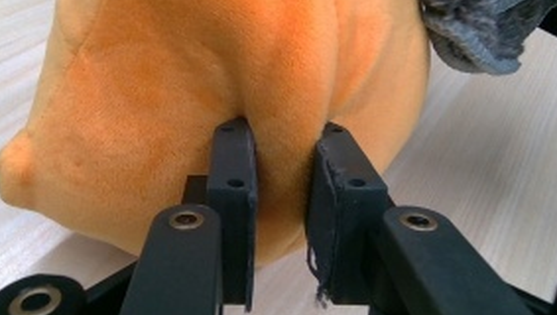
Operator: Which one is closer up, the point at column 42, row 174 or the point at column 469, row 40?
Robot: point at column 42, row 174
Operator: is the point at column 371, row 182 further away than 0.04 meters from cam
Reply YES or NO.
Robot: YES
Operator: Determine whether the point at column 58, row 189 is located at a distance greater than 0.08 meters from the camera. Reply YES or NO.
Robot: YES
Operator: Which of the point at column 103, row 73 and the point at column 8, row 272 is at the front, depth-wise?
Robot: point at column 103, row 73
